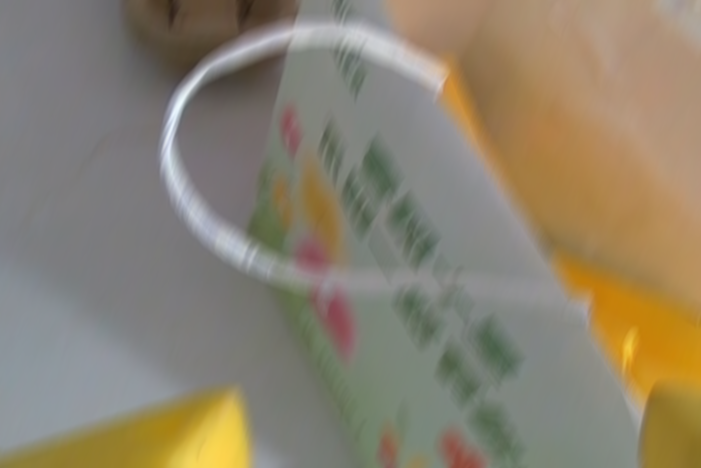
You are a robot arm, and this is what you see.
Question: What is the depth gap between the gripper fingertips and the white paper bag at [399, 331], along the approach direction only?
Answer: 13.4 cm

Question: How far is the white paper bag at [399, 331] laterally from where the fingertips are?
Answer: left by 1.5 cm

